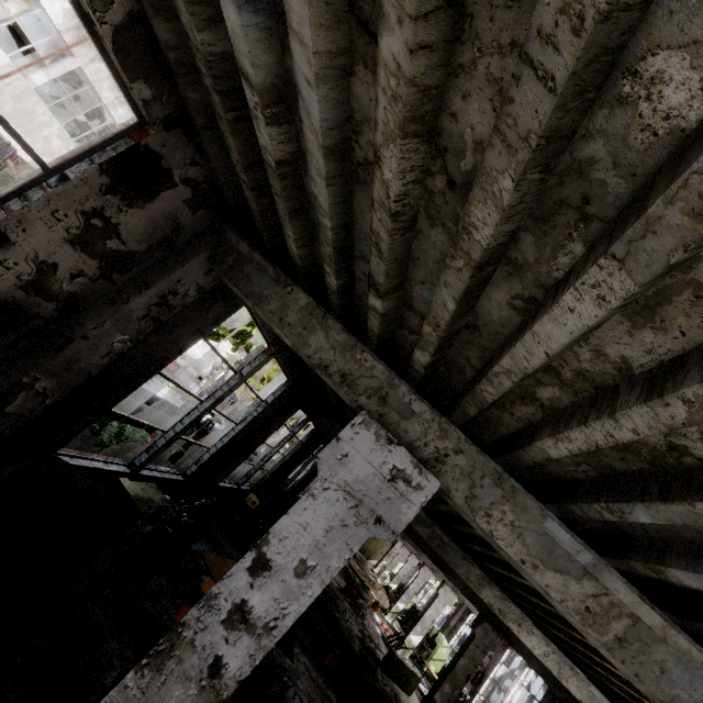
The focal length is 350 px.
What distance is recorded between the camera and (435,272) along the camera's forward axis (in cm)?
219

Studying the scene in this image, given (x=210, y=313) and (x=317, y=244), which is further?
(x=210, y=313)

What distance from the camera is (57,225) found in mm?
2756

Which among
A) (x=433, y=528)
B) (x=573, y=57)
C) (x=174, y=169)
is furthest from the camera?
(x=433, y=528)

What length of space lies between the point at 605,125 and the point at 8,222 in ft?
11.7

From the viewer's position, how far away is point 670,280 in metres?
1.22

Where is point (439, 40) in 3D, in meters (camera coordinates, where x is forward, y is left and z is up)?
(1.19, -0.30, 1.06)

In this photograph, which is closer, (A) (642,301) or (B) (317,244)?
(A) (642,301)

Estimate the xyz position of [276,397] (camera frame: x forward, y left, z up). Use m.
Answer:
(8.44, 1.81, -1.09)

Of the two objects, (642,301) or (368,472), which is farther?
(368,472)

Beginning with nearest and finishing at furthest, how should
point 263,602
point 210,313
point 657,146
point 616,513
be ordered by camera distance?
1. point 657,146
2. point 616,513
3. point 263,602
4. point 210,313

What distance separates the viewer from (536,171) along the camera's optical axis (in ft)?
3.99

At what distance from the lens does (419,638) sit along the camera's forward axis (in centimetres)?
1673

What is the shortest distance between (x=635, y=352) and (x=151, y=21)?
11.4ft

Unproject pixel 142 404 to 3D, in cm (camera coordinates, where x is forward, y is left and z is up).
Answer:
(871, 519, -132)

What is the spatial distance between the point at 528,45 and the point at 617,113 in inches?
13.4

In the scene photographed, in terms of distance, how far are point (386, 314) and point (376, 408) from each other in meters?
0.81

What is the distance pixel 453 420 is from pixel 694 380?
2051mm

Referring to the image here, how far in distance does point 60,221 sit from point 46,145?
78.8 ft

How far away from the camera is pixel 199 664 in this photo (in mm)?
2271

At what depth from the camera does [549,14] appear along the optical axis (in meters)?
0.86

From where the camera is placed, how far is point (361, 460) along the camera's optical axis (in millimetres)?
2756

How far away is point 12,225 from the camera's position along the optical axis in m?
2.55
